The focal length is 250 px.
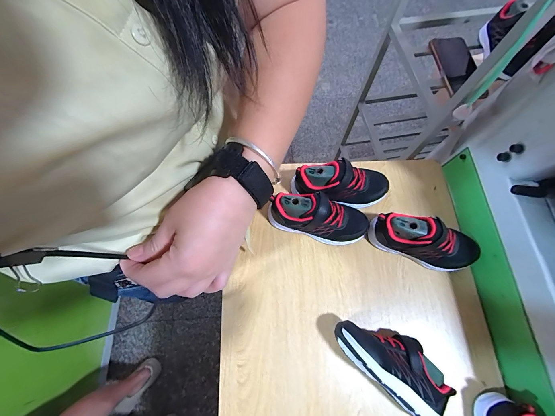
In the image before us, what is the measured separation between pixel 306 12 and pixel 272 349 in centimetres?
47.4

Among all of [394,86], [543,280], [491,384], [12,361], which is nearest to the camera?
[543,280]

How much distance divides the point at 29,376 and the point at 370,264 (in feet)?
3.494

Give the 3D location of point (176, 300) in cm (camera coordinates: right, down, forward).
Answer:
(-47.6, 43.4, 118.1)

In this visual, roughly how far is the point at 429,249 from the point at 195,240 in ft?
1.339

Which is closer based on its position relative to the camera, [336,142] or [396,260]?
[396,260]

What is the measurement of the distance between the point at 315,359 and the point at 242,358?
0.123 m

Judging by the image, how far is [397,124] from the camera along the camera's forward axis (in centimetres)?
152.5

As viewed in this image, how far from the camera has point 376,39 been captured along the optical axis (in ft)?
5.751

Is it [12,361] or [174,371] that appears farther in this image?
[174,371]

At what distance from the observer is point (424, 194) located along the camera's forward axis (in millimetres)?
545

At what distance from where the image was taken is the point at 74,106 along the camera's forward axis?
123mm

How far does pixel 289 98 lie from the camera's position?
24.2 centimetres

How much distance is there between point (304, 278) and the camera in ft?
1.557

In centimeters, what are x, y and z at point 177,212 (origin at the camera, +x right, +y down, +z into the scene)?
(-8.8, 0.4, 22.2)

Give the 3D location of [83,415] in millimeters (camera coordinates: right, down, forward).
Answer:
(-556, 597, 722)

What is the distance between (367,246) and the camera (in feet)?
1.629

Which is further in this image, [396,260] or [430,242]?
[396,260]

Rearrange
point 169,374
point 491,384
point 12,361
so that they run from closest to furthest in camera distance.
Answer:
point 491,384 < point 12,361 < point 169,374

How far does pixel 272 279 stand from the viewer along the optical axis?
0.473m

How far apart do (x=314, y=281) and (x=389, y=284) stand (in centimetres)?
14.0

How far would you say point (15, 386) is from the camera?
0.725 metres

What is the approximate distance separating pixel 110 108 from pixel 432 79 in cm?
63.1
